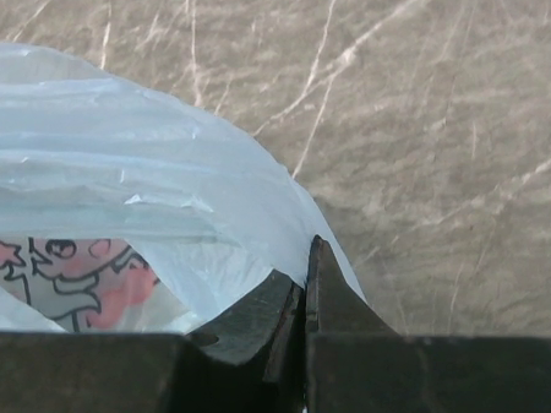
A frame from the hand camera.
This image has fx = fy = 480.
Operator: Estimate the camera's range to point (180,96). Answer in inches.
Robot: ~17.7 in
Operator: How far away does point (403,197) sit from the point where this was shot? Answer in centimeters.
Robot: ~32.8 cm
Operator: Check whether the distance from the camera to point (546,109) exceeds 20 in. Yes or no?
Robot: no
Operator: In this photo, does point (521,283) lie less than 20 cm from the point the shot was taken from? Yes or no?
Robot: no
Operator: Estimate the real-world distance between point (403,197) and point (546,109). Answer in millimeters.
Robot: ~115 mm
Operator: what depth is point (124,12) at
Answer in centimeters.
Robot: ~53.4 cm
